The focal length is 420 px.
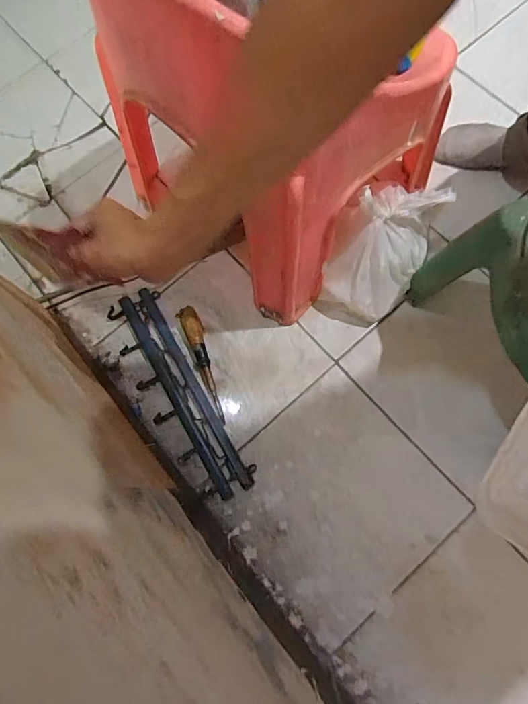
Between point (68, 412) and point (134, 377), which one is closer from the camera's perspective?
point (68, 412)

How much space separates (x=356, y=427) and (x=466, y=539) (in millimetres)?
221

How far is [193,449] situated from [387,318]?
38.4cm

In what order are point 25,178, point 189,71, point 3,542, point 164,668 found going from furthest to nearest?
point 25,178 > point 189,71 > point 164,668 > point 3,542

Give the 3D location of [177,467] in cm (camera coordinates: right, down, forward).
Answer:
(-13.4, 17.9, 65.4)

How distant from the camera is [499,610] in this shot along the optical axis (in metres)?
0.596

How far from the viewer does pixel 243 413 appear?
27.13 inches

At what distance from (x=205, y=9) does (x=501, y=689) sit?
2.802ft

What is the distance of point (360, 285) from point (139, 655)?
56.4 centimetres

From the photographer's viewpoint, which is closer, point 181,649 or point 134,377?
point 181,649

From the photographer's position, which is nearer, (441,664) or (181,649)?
(181,649)

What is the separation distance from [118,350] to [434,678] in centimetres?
67.6

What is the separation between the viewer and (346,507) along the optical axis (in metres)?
0.643

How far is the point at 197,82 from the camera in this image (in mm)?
398

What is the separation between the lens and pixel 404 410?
0.677m

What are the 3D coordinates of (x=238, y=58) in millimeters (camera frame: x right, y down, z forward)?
(-21, -244, 353)

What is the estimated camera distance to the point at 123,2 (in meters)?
0.385

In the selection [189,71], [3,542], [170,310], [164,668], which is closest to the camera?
[3,542]

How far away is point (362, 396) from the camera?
0.689 meters

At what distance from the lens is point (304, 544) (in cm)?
63.2

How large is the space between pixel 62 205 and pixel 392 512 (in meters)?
0.810

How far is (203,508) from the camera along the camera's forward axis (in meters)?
0.638

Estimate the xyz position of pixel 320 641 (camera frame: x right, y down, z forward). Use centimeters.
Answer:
(7.8, 40.3, 59.2)
